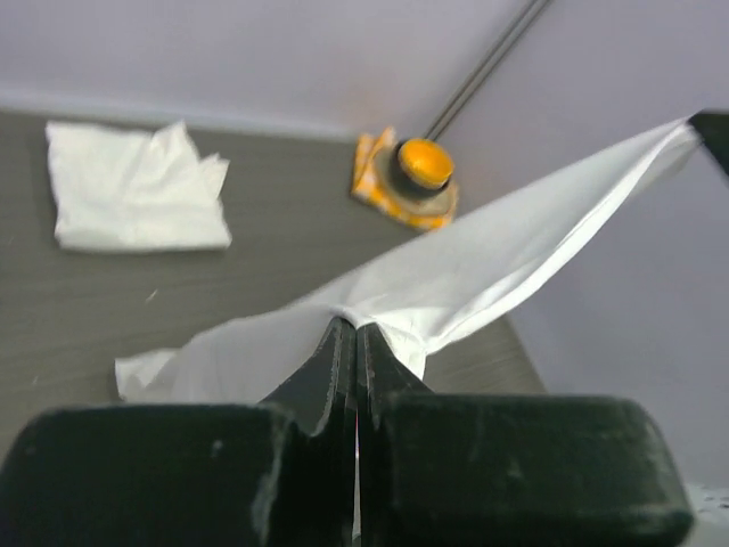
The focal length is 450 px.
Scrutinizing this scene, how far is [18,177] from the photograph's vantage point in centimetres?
59.4

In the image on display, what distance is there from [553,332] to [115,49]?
90.4cm

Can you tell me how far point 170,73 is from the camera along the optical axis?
722mm

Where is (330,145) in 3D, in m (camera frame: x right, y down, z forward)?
(-0.074, -0.276, 0.946)

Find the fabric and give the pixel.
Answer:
(502, 256)

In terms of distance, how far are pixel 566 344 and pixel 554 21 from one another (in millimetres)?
623

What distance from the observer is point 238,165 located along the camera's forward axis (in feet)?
2.60

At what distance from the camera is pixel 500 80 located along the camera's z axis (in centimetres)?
95.6

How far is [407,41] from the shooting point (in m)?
0.85

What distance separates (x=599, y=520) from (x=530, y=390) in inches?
35.32

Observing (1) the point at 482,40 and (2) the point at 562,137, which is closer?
(2) the point at 562,137

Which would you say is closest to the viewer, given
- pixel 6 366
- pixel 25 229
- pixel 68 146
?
pixel 6 366

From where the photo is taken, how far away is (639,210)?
2.463 feet

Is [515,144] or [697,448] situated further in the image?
[515,144]

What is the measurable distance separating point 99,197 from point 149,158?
4.37 inches

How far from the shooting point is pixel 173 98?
0.76 m

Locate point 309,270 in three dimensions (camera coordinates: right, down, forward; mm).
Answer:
(-94, -9, 747)

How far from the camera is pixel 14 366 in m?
0.48
